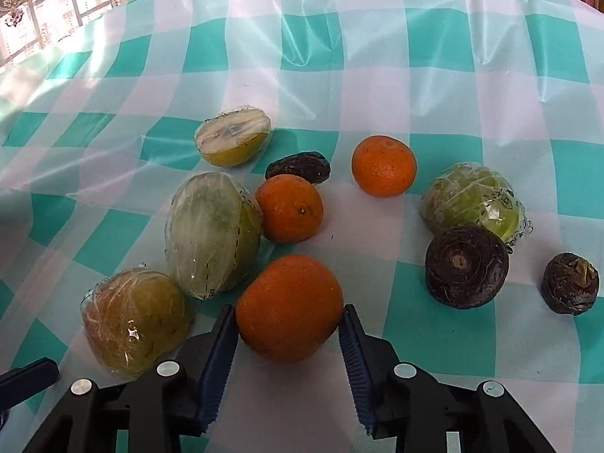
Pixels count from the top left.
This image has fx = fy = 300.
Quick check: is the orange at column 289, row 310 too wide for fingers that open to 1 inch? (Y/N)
Y
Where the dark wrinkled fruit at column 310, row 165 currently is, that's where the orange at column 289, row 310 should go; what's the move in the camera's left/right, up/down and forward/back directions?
0 inches right, 3 inches up, 3 inches forward
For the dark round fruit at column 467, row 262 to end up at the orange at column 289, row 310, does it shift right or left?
left
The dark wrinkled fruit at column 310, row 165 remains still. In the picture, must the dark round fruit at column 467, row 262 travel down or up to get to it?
up
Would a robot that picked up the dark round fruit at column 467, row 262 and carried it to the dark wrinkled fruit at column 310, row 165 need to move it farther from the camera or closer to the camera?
farther
